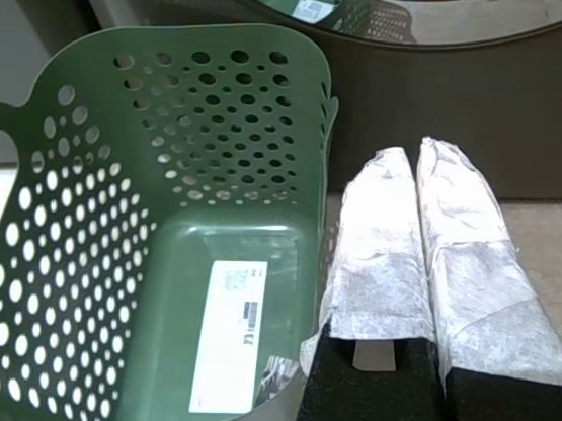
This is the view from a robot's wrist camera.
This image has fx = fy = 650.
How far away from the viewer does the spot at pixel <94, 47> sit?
65.7 cm
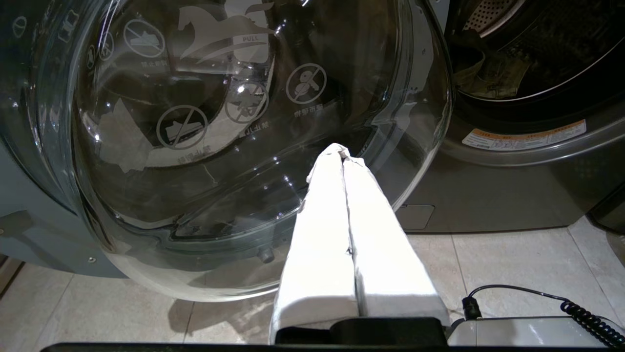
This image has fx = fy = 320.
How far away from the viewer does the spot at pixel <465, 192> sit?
73.8 cm
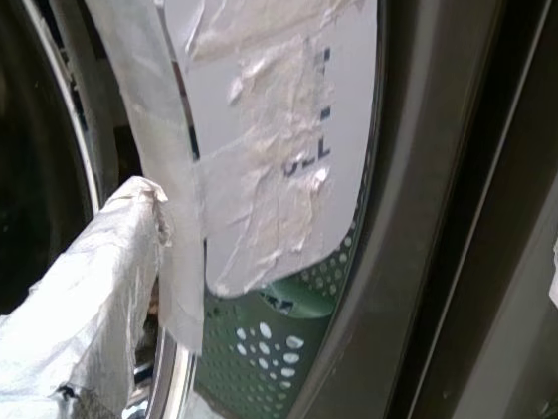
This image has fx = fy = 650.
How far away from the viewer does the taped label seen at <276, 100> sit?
13.8 cm
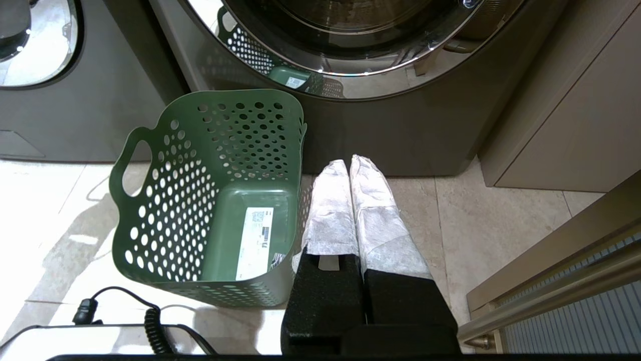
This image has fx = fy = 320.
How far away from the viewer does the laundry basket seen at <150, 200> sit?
56.5 cm
